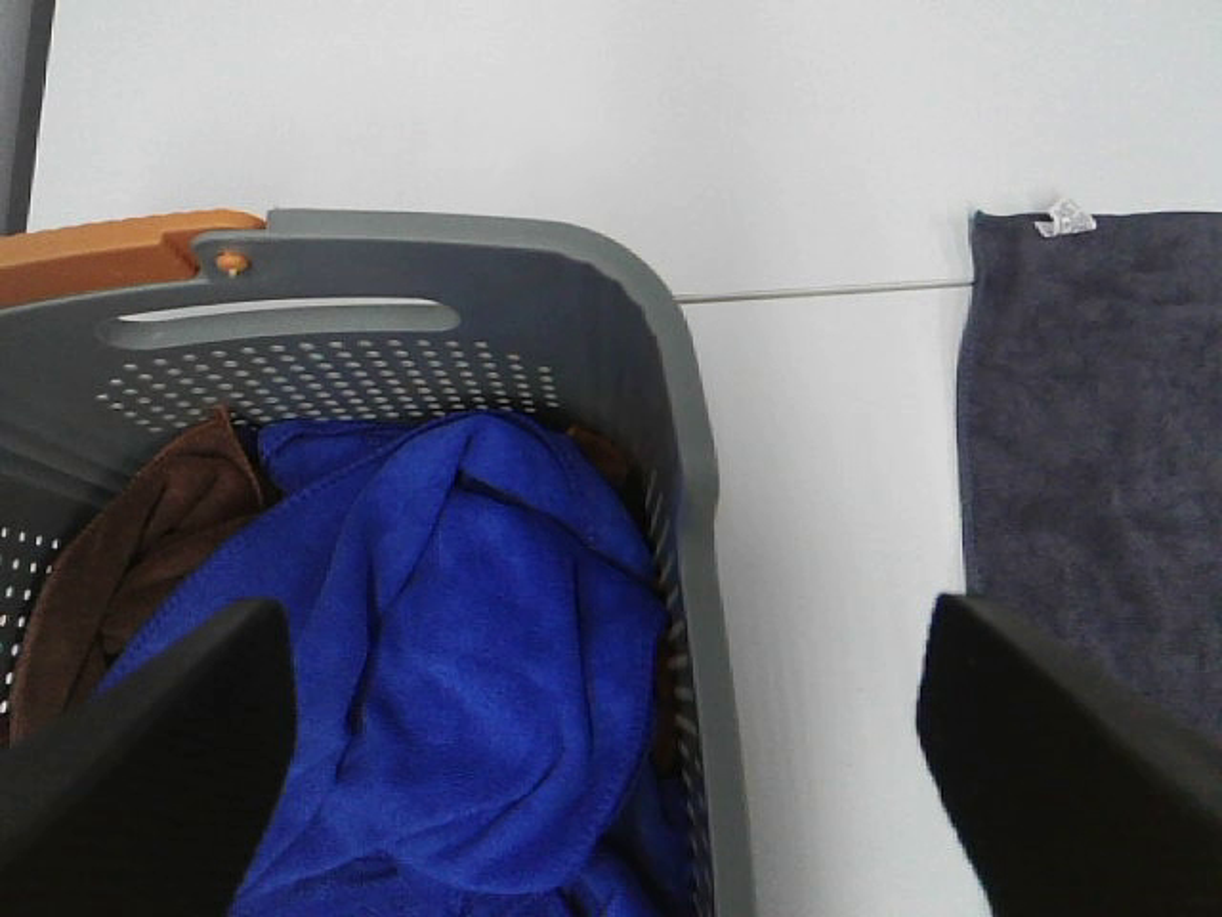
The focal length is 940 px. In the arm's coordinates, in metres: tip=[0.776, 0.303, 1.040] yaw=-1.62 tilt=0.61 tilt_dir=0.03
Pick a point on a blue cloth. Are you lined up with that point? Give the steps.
Blue cloth: pixel (438, 631)
Going straight down, the gripper lands at: (626, 659)
Gap right in the picture ≈ -0.071 m
Gap up in the picture ≈ 0.010 m
Picture right, in the arm's axes = (cos(yaw), sin(yaw)) = (cos(-1.62), sin(-1.62)) = (-0.049, -0.999)
Picture up, in the arm's axes = (-sin(yaw), cos(yaw)) = (0.999, -0.049)
Move = gap right × picture right + gap up × picture up = -0.071 × (-0.049, -0.999) + 0.010 × (0.999, -0.049) = (0.013, 0.070) m
New position = tip + move = (0.776, 0.303) + (0.013, 0.070) = (0.789, 0.373) m
Distance to move = √(0.013² + 0.070²) = 0.071 m
Lined up (within 0.02 m)? 0.071 ≥ 0.02, so no
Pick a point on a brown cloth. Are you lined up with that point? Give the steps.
Brown cloth: pixel (136, 554)
Going straight down, the gripper lands at: (626, 659)
Gap right in the picture ≈ -0.193 m
Gap up in the picture ≈ 0.038 m
Picture right, in the arm's axes = (cos(yaw), sin(yaw)) = (cos(-1.62), sin(-1.62)) = (-0.049, -0.999)
Picture up, in the arm's axes = (-sin(yaw), cos(yaw)) = (0.999, -0.049)
Move = gap right × picture right + gap up × picture up = -0.193 × (-0.049, -0.999) + 0.038 × (0.999, -0.049) = (0.047, 0.191) m
New position = tip + move = (0.776, 0.303) + (0.047, 0.191) = (0.823, 0.494) m
Distance to move = √(0.047² + 0.191²) = 0.197 m
Lined up (within 0.02 m)? 0.197 ≥ 0.02, so no
